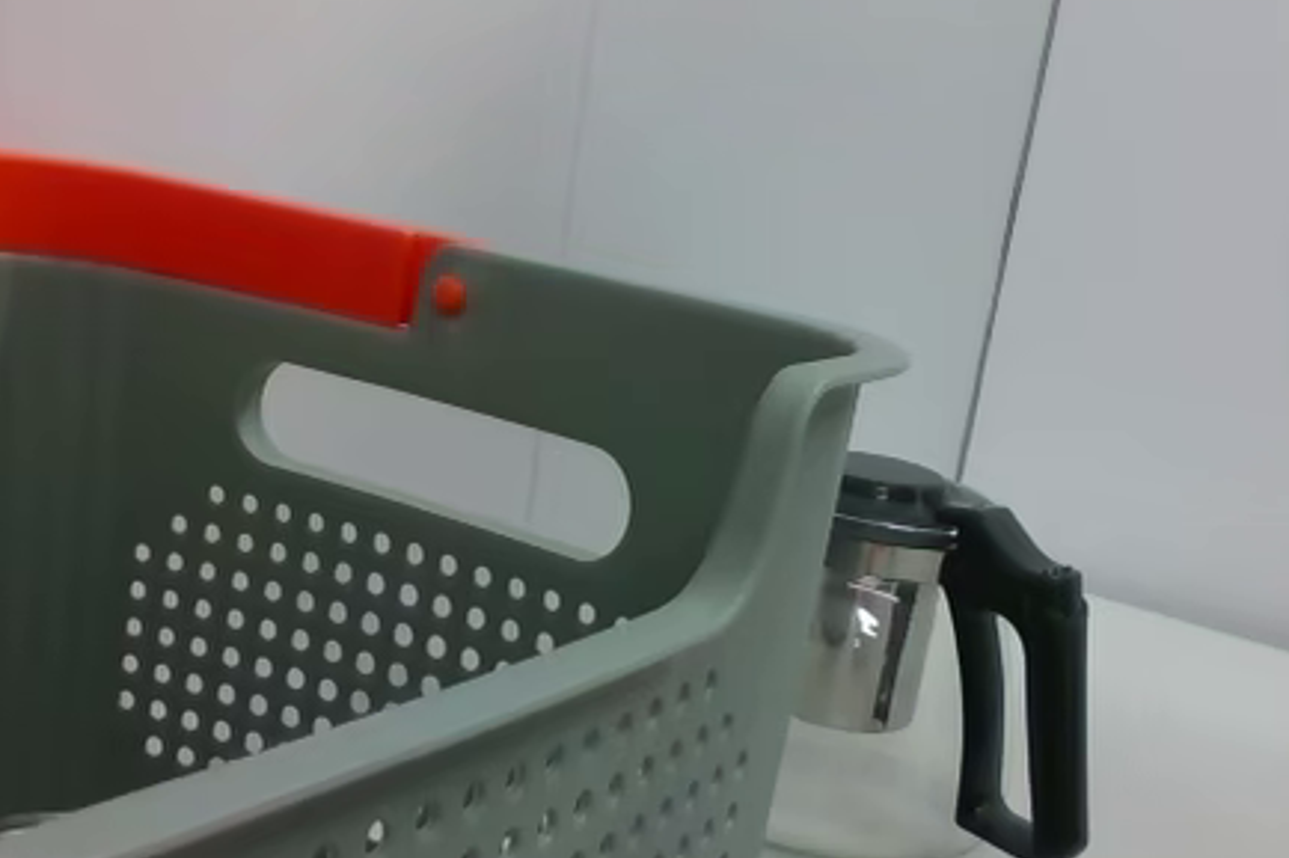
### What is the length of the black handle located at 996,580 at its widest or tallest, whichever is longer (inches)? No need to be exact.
4 inches.

